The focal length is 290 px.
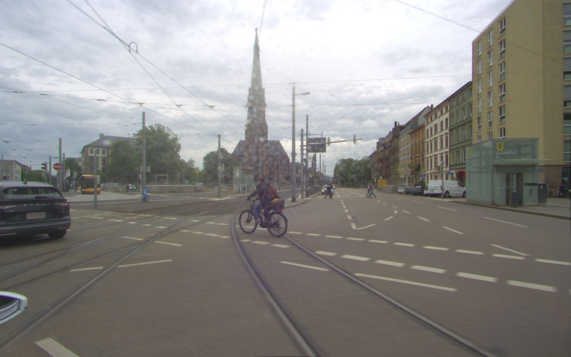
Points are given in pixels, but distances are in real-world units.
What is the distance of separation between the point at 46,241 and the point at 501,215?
709 inches

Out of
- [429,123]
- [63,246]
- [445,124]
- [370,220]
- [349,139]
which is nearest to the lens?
[63,246]

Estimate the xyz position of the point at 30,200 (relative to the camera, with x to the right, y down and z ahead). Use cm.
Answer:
(-619, 37, 708)

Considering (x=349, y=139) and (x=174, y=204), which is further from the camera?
(x=349, y=139)

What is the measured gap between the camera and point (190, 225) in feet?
36.3

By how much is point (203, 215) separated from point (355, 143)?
20.0 metres

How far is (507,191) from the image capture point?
19.0 m

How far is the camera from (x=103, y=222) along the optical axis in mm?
11794

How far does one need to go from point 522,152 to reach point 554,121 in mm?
17004

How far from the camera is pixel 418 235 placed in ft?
27.7

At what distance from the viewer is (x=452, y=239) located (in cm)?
783

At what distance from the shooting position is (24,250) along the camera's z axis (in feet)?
21.9

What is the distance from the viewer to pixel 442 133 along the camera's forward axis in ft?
191

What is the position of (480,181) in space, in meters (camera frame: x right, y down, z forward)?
(13.73, -0.20, 20.56)

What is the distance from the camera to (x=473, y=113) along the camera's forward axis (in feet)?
148

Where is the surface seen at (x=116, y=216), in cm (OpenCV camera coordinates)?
(-808, 150, 1391)

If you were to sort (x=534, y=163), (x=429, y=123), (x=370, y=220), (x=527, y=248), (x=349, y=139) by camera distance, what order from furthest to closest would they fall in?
(x=429, y=123) → (x=349, y=139) → (x=534, y=163) → (x=370, y=220) → (x=527, y=248)

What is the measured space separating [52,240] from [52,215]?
822 mm

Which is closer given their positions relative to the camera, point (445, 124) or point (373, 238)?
point (373, 238)

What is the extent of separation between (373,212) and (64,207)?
12.8 m

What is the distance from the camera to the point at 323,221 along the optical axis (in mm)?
11856

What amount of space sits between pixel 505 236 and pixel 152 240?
9.93 meters

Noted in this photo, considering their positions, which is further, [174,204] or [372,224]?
[174,204]
